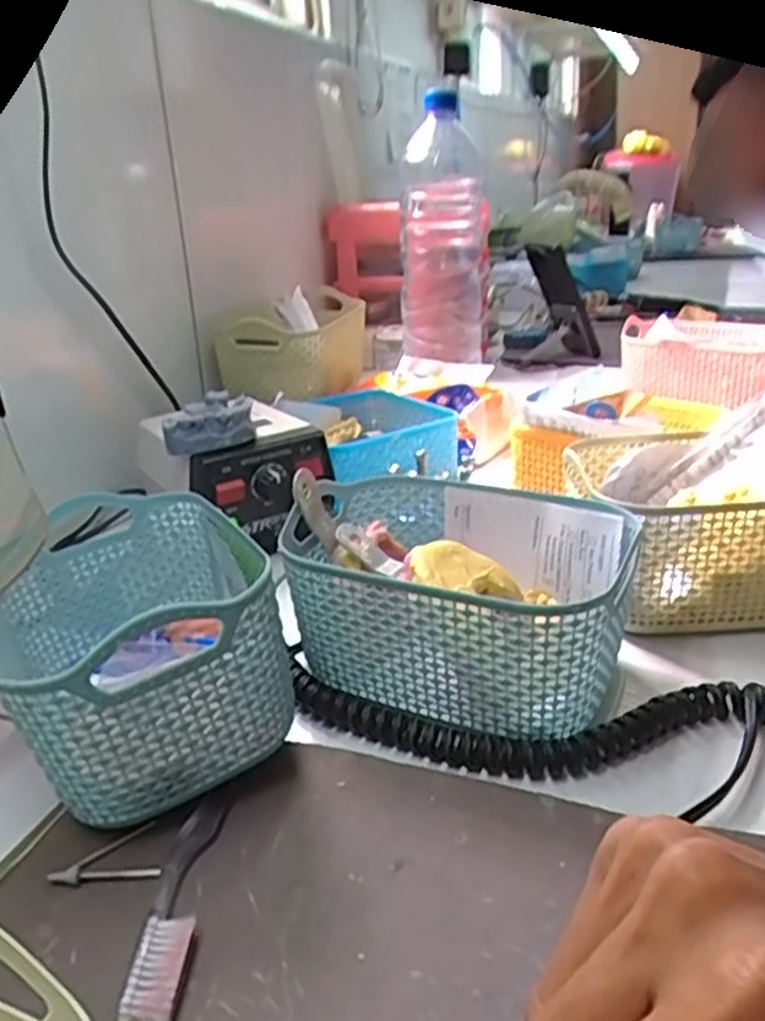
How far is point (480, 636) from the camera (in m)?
0.372
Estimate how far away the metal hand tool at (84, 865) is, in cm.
31.2
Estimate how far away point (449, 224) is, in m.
0.793
